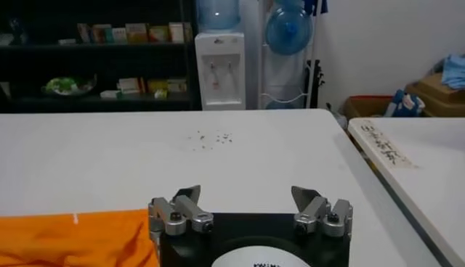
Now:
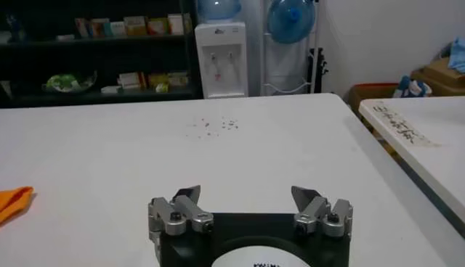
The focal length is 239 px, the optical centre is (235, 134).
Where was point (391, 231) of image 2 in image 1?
[370, 249]
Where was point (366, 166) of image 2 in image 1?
[351, 184]
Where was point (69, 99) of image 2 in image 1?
[68, 102]
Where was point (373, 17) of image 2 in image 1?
[369, 32]
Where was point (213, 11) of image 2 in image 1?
[213, 22]
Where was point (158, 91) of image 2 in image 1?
[156, 96]
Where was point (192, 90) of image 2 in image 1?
[191, 97]
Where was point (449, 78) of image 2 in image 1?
[441, 94]
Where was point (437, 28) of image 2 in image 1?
[430, 45]
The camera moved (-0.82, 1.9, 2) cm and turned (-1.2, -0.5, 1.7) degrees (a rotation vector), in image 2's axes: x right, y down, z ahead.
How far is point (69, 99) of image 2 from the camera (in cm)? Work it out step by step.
Same point in image 1: (68, 102)
Lens distortion: small
Corrected for the turn = (68, 102) rotated by (1.2, 0.5, -1.7) degrees = (70, 102)
Parallax in y = 102 - 99 = 3 px, too small to triangulate
Depth ≈ 171.0 cm
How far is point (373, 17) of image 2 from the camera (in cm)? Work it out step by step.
Same point in image 1: (369, 32)
Lens distortion: small
Corrected for the turn = (369, 32) rotated by (1.2, 0.5, -1.7) degrees = (370, 21)
Parallax in y = 21 - 17 = 4 px, too small to triangulate
Depth ≈ 163.5 cm
